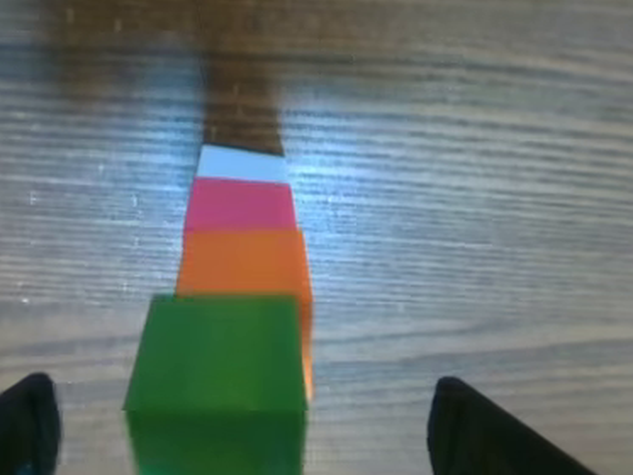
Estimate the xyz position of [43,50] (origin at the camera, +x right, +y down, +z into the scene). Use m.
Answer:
(-0.076, -0.052, 0.145)

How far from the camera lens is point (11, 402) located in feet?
0.26

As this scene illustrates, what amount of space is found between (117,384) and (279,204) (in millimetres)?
121

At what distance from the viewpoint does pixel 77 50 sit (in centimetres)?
14.6

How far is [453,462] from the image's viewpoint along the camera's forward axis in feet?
0.31

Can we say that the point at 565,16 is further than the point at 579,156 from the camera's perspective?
No

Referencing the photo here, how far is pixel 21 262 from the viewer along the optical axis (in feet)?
0.58

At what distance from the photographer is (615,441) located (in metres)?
0.25

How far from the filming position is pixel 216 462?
8.3 cm

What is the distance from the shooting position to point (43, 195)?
166mm

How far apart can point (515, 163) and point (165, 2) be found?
0.11 meters

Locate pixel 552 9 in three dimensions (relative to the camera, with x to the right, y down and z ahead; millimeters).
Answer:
(63, -62, 158)

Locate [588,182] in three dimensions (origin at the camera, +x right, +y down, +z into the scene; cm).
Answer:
(8.4, -1.7, 18.6)

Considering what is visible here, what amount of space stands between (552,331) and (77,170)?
17.7 centimetres

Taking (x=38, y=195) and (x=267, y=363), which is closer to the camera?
(x=267, y=363)

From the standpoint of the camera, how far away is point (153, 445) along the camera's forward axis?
80 millimetres

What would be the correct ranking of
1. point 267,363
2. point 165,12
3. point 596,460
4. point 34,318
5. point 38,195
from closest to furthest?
point 267,363, point 165,12, point 38,195, point 34,318, point 596,460

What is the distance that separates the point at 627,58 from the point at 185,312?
0.479ft

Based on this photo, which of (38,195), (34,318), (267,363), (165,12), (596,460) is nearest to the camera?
(267,363)

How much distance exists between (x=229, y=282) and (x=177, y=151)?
74 millimetres

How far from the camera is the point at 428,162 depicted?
17.6cm

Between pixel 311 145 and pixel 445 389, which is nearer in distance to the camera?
pixel 445 389
